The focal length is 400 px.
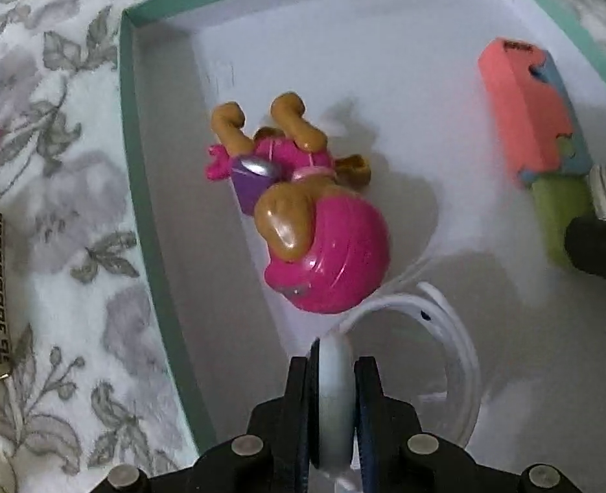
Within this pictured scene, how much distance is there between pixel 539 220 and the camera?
0.135m

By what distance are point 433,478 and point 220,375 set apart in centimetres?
8.4

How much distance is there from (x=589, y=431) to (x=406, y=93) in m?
0.163

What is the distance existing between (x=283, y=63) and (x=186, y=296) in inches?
4.56

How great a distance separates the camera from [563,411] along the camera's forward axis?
0.116 meters

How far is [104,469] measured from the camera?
119 millimetres

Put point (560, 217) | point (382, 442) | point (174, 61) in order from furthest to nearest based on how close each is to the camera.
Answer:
point (174, 61)
point (560, 217)
point (382, 442)

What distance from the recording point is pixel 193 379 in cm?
11.1

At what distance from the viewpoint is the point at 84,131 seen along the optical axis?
172 millimetres

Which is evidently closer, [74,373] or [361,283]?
[361,283]

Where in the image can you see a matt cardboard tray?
(148,185)

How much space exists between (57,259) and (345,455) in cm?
13.9

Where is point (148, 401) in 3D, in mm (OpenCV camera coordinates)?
(-56, 55, 128)

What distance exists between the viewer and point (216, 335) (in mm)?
133

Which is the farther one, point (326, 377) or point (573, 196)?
point (573, 196)

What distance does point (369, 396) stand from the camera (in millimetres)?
93

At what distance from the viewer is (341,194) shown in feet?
0.356

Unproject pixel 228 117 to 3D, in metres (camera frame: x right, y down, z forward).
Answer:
(-0.027, -0.047, 0.138)
